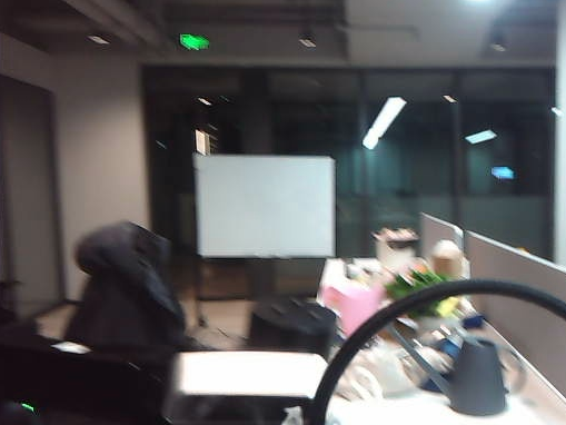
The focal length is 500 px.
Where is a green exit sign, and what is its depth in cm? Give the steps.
Location: (194, 42)
Edge pixels: (180, 41), (208, 41)
Span in the image = 208 - 180 = 28 px
Actual span: about 22.1 cm
Distance = focal length * actual span / span in the image = 500 * 22.1 / 28 = 394.6 cm
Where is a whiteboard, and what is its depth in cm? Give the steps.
Location: (264, 206)
Edge pixels: (197, 206), (334, 206)
Span in the image = 334 - 197 = 137 px
Actual span: about 79.8 cm
Distance = focal length * actual span / span in the image = 500 * 79.8 / 137 = 291.2 cm
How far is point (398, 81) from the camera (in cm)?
433.1
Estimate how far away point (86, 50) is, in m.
4.286
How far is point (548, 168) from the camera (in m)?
4.377
